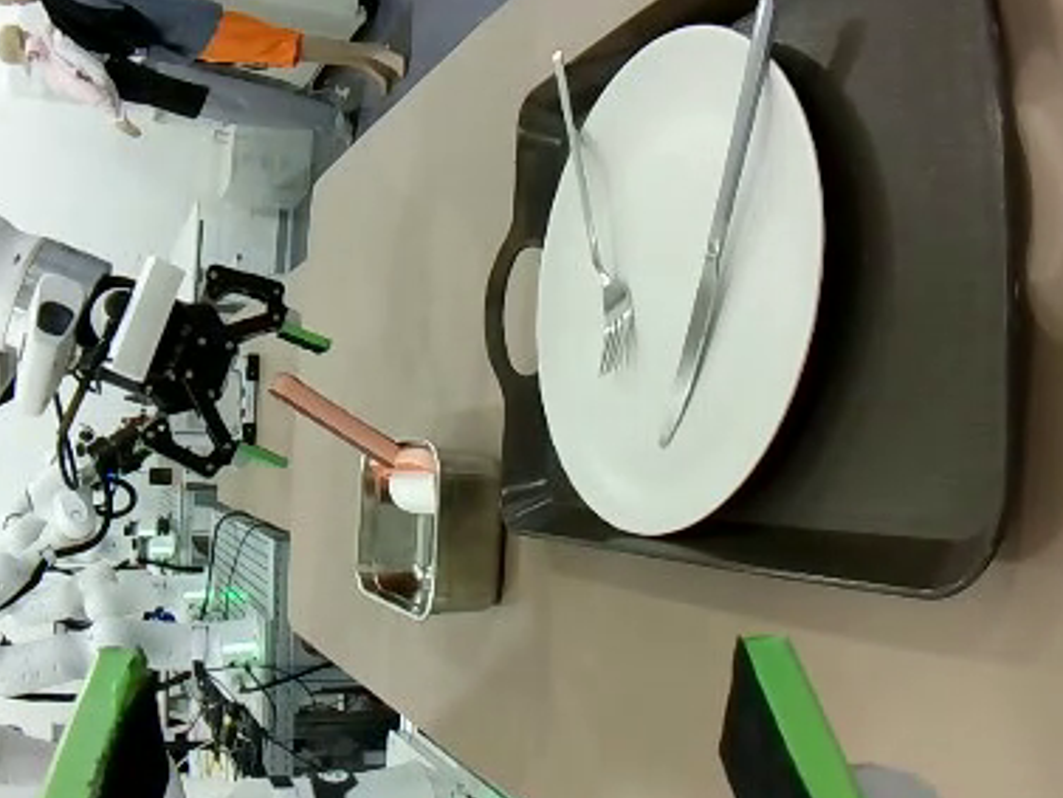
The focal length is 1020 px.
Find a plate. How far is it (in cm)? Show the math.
Location: (661, 125)
Opposite edges: (643, 534), (715, 29)
Span in the image = sqrt((715 - 643)^2 + (534 - 29)^2) = 510 px
Physical span ≈ 25.6 cm
Depth = focal length * physical span / span in the image = 1020 * 25.6 / 510 = 51.2 cm
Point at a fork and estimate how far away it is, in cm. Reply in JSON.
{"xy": [616, 300], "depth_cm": 56.0}
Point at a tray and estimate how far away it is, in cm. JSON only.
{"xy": [878, 489], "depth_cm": 38.6}
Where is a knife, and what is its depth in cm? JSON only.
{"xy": [703, 314], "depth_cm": 48.0}
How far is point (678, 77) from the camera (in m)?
0.507
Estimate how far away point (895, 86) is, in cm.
38.3
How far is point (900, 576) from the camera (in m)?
0.350
